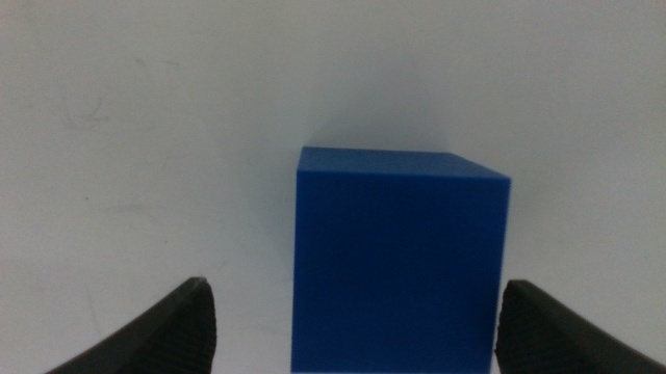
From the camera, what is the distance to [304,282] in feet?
0.374

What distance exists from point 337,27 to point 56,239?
0.393ft

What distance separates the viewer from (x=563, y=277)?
0.172 meters

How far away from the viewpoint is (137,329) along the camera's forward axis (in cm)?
8.9

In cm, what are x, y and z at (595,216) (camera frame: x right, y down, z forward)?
(9.6, 1.0, 16.9)

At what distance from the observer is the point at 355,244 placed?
113 millimetres

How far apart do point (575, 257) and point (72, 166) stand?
7.04 inches

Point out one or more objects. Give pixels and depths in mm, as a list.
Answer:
- blue cube [401, 259]: 114 mm

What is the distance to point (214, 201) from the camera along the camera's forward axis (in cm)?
16.2

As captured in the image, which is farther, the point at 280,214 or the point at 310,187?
the point at 280,214

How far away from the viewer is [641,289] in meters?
0.174

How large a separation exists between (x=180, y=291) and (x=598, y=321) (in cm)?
15.3

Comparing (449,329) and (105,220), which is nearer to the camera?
(449,329)

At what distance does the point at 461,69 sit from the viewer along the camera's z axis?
0.158 m

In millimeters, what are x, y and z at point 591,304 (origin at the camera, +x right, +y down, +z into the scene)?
(98, 43, 174)

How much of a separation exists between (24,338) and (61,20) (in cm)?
11.1

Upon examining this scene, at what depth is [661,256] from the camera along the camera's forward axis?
6.77 inches
